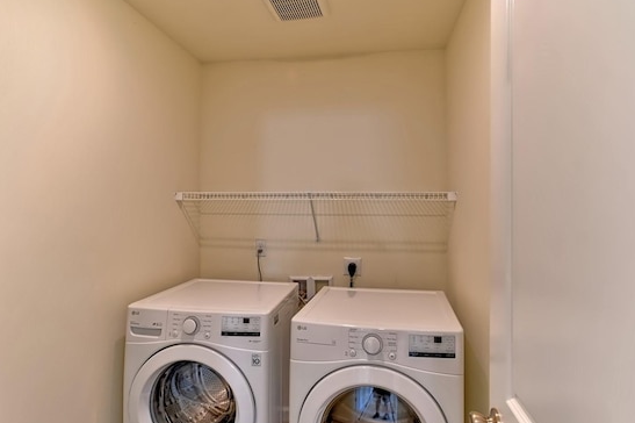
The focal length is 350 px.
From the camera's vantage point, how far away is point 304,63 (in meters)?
2.21

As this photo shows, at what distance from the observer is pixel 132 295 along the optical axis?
1.69 m

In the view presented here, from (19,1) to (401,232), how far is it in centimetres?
193

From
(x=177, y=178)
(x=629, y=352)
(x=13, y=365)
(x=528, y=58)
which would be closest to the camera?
(x=629, y=352)

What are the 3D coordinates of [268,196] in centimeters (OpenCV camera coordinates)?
(-30, -9, 218)

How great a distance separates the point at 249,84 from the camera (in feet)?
7.49

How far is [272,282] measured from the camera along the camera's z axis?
2.09m

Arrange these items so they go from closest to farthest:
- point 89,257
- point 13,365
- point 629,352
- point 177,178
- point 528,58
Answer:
point 629,352
point 528,58
point 13,365
point 89,257
point 177,178

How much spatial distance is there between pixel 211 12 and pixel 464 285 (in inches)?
70.6

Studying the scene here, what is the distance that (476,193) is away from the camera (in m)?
1.39

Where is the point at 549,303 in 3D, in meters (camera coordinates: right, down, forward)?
(0.39, 0.16, 0.58)

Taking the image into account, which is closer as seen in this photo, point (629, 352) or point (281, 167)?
point (629, 352)

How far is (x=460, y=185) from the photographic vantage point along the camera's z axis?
169 centimetres

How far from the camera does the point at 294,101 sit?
2221 millimetres

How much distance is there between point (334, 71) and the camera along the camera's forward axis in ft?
7.13

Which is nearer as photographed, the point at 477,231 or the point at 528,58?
the point at 528,58

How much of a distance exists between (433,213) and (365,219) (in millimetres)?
407

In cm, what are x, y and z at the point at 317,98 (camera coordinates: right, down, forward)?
(0, -71, 219)

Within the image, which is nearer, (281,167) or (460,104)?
(460,104)

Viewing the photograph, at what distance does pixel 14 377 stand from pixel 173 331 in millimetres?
501

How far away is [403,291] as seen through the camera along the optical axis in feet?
6.32

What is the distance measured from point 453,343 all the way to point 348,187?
1136 millimetres

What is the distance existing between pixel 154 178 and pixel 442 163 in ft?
5.33
